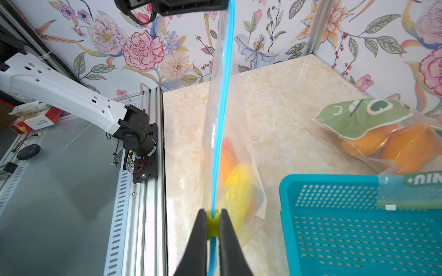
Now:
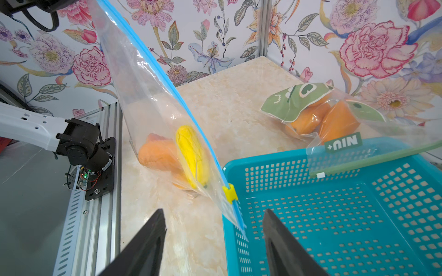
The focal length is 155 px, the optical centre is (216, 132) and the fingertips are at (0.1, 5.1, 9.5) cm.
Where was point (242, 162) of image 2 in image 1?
[302, 178]
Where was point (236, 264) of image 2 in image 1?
out of view
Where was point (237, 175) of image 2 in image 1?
[293, 189]
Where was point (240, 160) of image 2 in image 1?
[299, 176]
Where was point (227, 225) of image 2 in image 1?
[290, 243]
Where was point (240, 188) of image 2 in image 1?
[292, 202]
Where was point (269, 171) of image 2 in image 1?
[328, 191]
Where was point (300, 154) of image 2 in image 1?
[370, 181]
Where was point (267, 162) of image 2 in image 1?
[330, 183]
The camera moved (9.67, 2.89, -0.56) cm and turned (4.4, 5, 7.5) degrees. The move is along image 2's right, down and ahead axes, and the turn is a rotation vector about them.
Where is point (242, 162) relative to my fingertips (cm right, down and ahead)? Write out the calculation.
Same point in image 1: (302, 178)
Lens distortion: small
With the camera's turn undone = (302, 178) rotated by (-4.4, -5, -7.5) degrees = (293, 178)
Disparity in x = 293 - 242 = 51 px
Pixels from centre = 293 - 216 = 77 px
Depth = (focal length * move right - pixels from centre * move ahead) / disparity = (155 * 9.67 - 77 * (-0.56)) / 51 = (1498.85 - (-43.12)) / 51 = 1541.97 / 51 = 30.2 cm
Right of the camera: about 5.1 cm
Down from the camera: about 5.5 cm
From the fingertips = (right, down, depth) - fingertips = (5.1, 5.5, 30.2) - (0.1, 5.1, 9.5) = (5.0, 0.4, 20.7) cm
Between the fingers? no
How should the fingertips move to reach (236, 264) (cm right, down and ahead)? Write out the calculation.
Same point in image 1: out of view, so can't triangulate
Estimated depth: about 21.0 cm
Right of the camera: about 2.8 cm
Down from the camera: about 16.8 cm
From the fingertips = (right, down, depth) - fingertips = (2.8, 16.8, 21.0) - (0.1, 5.1, 9.5) = (2.7, 11.7, 11.5) cm
Between the fingers? no
